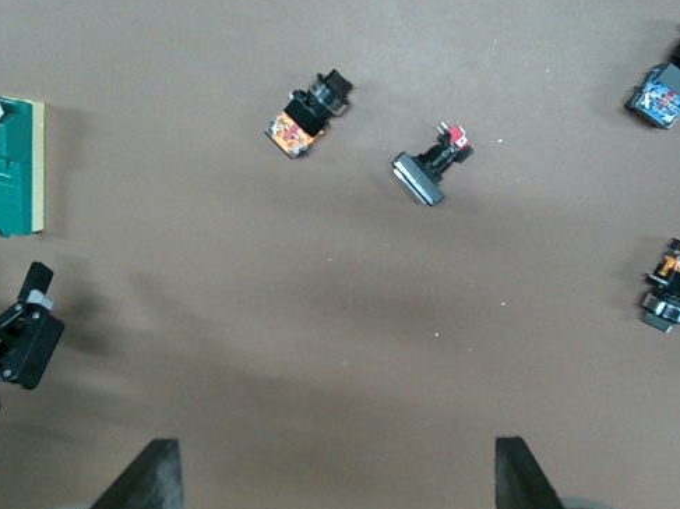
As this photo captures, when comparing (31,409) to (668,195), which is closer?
(668,195)

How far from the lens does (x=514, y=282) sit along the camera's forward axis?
0.479 m

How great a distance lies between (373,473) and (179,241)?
304 millimetres

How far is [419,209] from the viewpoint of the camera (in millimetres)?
476

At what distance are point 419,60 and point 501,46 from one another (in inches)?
2.64

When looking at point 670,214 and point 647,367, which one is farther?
point 647,367

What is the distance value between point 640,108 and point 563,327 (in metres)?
0.198

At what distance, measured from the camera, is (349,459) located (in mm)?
551

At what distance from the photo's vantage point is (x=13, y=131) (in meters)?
0.475

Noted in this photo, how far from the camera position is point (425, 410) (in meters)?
0.525

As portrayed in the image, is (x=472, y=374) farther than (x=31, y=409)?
No

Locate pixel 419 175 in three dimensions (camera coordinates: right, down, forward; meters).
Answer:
(0.065, -0.064, 0.437)

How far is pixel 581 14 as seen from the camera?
0.418 meters

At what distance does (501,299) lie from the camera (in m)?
0.485

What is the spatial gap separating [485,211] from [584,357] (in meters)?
0.168

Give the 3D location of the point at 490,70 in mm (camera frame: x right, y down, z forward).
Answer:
(124, -151, 438)

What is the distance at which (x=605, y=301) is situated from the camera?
1.546ft
